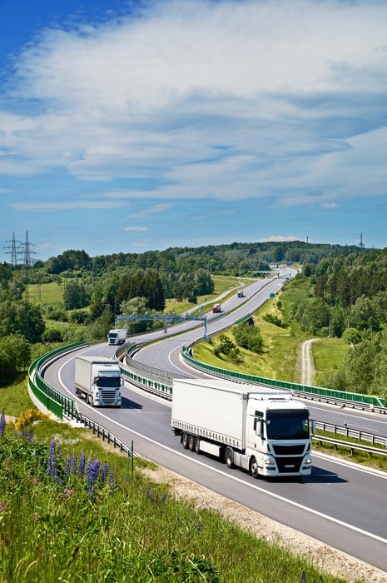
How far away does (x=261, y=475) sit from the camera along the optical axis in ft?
88.8

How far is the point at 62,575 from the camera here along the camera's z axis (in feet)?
26.8

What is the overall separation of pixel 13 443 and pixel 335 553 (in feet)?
27.4

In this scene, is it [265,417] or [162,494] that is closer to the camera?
[162,494]

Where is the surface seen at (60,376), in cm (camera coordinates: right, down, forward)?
(-1388, 880, 7669)

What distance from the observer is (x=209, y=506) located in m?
21.1

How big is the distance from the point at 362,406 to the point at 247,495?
101 ft

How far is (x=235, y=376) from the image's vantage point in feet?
239

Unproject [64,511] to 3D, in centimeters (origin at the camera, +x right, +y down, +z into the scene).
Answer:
(-205, 349, 1168)

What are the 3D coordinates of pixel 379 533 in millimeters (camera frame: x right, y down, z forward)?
(4922, 6411, 19516)

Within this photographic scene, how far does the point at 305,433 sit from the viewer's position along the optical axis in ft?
88.2

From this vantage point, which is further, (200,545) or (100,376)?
(100,376)

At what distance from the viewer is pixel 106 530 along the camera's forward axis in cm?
1141

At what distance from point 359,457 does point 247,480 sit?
6831 millimetres

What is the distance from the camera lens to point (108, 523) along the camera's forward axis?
11750 mm

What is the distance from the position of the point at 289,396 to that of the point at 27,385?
160 feet

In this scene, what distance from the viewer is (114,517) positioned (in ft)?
41.0

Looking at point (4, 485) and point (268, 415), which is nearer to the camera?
point (4, 485)

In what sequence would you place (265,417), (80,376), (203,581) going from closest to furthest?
(203,581), (265,417), (80,376)

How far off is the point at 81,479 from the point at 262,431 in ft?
40.3

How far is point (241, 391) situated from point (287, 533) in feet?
33.5

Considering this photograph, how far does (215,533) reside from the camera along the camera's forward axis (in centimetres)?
1565

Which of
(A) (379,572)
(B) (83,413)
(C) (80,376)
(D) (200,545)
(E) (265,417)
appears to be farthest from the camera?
(C) (80,376)
